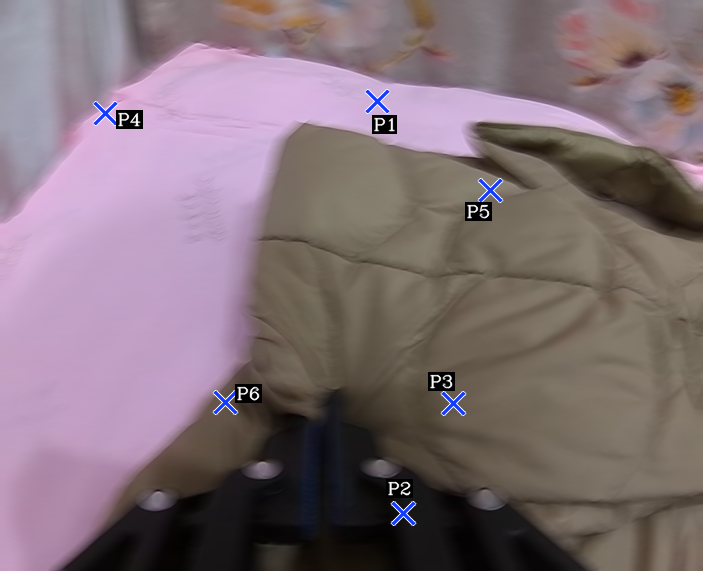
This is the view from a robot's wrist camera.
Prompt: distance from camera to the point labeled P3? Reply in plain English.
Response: I'd estimate 10.7 cm.

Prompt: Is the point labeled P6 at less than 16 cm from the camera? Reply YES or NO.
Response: YES

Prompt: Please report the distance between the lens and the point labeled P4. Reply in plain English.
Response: Depth: 32.0 cm.

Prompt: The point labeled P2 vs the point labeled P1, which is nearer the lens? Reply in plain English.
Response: The point labeled P2 is nearer the lens.

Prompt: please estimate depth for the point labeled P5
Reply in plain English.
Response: About 17.2 cm from the camera.

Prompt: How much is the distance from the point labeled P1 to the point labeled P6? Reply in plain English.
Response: About 39.1 cm apart.

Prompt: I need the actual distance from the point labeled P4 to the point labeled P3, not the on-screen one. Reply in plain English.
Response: Close to 49.2 cm.

